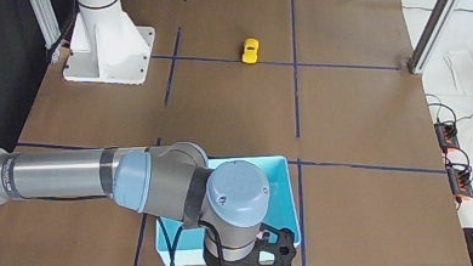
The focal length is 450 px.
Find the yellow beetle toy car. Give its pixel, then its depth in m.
(251, 45), 1.464 m
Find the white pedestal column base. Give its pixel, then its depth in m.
(106, 43), 1.371 m
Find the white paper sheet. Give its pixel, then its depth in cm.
(469, 78), 156.3 cm
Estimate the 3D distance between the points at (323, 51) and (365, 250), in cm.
72.4
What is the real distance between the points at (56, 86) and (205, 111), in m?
0.478
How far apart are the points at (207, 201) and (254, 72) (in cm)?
97.3
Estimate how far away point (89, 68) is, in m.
1.430
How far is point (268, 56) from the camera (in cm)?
149.4
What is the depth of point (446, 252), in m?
1.085
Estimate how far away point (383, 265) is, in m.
1.064
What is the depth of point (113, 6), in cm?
130.0
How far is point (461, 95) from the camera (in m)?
1.529
